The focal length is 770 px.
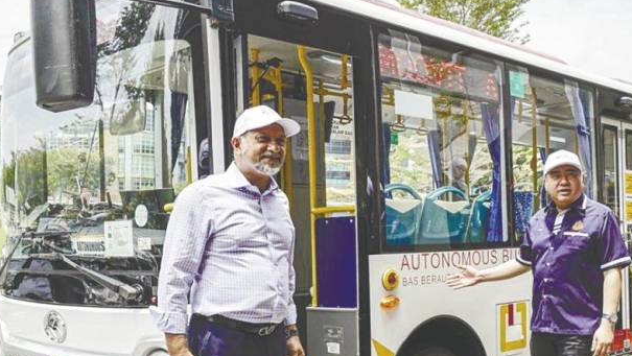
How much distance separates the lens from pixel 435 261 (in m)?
5.06

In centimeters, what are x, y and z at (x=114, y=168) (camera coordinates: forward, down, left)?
(430, -5, 112)

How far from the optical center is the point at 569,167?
14.0 feet

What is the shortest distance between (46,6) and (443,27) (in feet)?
9.90

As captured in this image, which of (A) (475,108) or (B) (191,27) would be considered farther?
(A) (475,108)

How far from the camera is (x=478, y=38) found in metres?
5.80

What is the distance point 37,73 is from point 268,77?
218cm

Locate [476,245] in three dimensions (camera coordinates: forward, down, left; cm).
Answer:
(547, 49, -115)

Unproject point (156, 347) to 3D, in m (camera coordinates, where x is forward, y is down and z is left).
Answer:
(3.98, 0.87, 0.82)

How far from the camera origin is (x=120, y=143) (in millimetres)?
4276

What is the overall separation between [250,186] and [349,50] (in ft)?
5.12

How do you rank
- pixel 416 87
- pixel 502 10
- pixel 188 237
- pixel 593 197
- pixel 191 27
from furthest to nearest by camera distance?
1. pixel 502 10
2. pixel 593 197
3. pixel 416 87
4. pixel 191 27
5. pixel 188 237

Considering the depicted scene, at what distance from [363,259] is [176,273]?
1569 millimetres

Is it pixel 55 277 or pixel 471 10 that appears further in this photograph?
pixel 471 10

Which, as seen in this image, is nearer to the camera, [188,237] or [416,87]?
[188,237]

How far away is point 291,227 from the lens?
11.9ft

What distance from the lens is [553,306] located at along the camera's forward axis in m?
4.24

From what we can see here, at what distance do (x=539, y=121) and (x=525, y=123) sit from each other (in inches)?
10.2

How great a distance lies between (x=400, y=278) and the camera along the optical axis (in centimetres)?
477

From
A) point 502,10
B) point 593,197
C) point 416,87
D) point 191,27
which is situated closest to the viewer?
point 191,27

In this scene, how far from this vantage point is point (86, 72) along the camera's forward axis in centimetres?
335

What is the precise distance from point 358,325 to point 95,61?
2.14 metres

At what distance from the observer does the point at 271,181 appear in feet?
11.6
